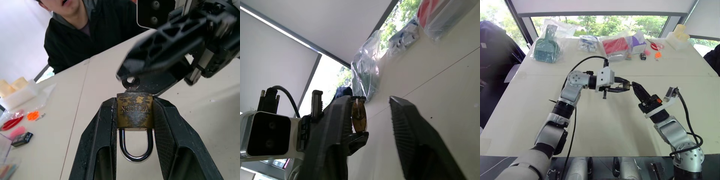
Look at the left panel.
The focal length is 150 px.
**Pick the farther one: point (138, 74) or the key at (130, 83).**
The more distant is the key at (130, 83).

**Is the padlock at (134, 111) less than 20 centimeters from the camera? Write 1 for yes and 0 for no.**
1

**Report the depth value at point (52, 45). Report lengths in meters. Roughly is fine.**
That's 0.76 meters.

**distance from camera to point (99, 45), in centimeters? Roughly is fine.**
The camera is 73 centimeters from point (99, 45).

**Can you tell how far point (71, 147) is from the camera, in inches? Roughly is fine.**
About 11 inches from the camera.

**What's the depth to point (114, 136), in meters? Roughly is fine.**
It's roughly 0.07 meters from the lens.

